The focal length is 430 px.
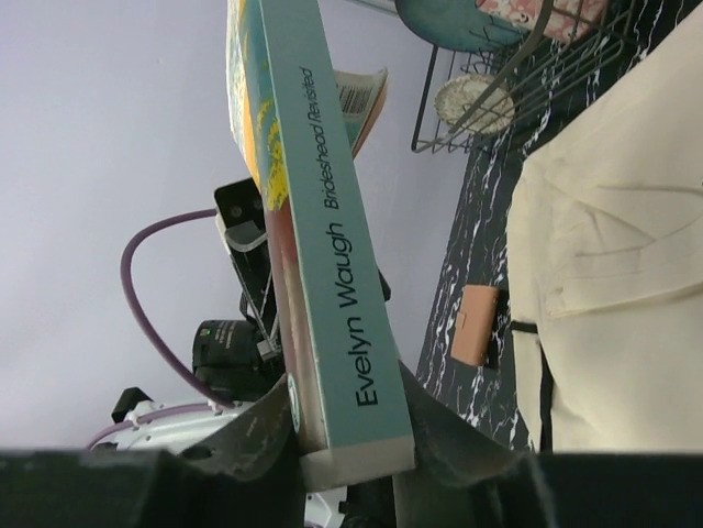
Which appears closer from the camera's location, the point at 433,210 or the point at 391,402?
the point at 391,402

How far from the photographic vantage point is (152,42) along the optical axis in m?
0.70

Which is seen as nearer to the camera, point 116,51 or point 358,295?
point 358,295

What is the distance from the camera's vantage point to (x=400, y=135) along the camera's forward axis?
775 mm

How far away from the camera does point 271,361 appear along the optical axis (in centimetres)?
34.5

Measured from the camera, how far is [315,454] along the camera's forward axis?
89 millimetres

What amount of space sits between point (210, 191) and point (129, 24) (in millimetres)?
294

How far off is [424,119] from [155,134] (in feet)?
1.53

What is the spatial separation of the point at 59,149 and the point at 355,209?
77.0 cm

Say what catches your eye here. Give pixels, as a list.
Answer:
- wire rack (493, 99)

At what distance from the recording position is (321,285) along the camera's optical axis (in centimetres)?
9.8

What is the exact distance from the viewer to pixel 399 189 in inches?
30.82

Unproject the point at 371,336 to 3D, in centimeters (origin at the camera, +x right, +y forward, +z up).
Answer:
(0.4, 10.1, -1.6)

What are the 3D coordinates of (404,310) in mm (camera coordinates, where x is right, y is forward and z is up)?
(91, 803, -78)

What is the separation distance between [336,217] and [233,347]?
253 mm

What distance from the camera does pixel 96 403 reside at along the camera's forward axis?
73.0 cm

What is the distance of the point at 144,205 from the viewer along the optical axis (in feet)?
2.34
